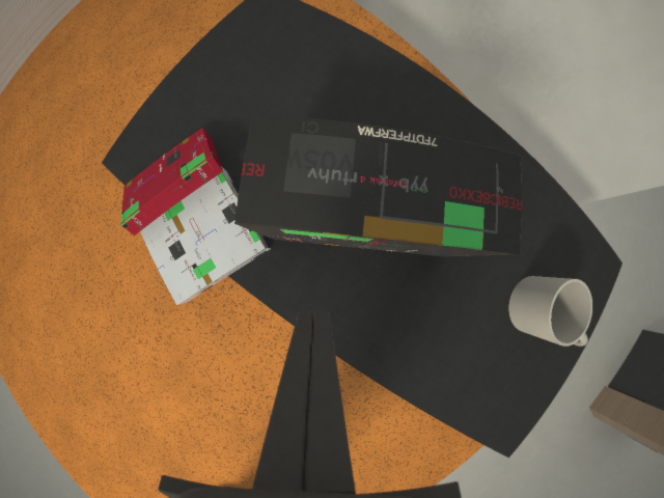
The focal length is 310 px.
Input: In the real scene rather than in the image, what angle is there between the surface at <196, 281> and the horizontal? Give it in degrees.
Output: 0°
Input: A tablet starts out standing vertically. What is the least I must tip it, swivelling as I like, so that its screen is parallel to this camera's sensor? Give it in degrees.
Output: 88°
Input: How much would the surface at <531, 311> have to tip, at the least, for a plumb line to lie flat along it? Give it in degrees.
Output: 0°
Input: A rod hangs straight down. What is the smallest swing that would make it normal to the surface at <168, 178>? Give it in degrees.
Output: 34°
